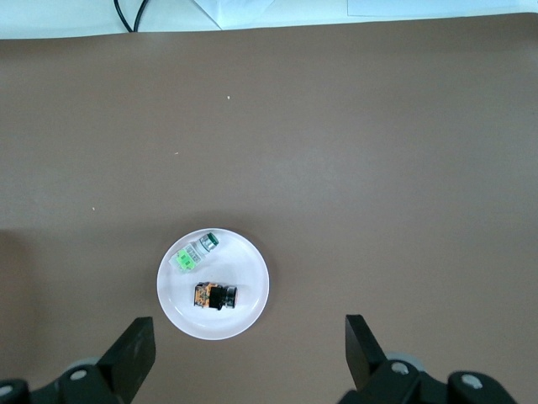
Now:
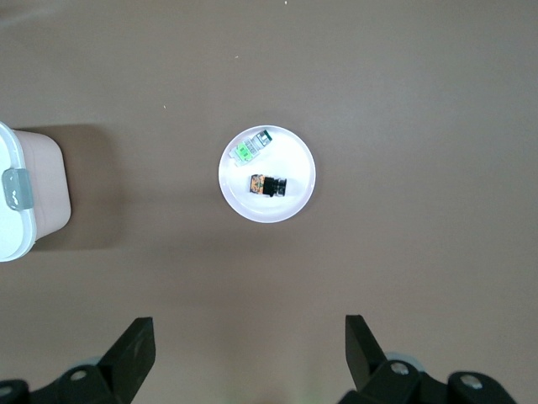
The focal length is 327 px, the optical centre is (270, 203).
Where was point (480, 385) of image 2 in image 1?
on the gripper
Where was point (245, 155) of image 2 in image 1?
[186, 263]
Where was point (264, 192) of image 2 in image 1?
[210, 305]
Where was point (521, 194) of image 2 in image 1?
[491, 289]
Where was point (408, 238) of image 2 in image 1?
hidden
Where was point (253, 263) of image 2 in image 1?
[201, 387]
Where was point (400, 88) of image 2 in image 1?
[355, 183]
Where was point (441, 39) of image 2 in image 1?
[392, 133]
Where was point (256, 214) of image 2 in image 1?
[204, 329]
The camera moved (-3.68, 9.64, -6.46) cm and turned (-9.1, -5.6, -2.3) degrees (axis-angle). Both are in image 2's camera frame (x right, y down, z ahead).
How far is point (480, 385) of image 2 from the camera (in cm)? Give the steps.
In image 1: it moves with the camera, so can't triangulate
Estimated depth ≈ 9.2 cm
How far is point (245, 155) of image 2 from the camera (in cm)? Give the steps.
In image 1: (186, 263)
Lens distortion: small
Without the rotation = (186, 263) rotated by (9.1, 5.6, 2.3) degrees = (219, 207)
Disparity in y = 207 − 155 = 52 px
Pixels from centre = 207 − 203 = 4 px
Depth = (focal length × move down − pixels from centre × move ahead) ÷ disparity = (327 × 9.64 − 4 × (-6.46)) ÷ 52 = (3152.28 − (-25.84)) ÷ 52 = 3178.12 ÷ 52 = 61.1 cm
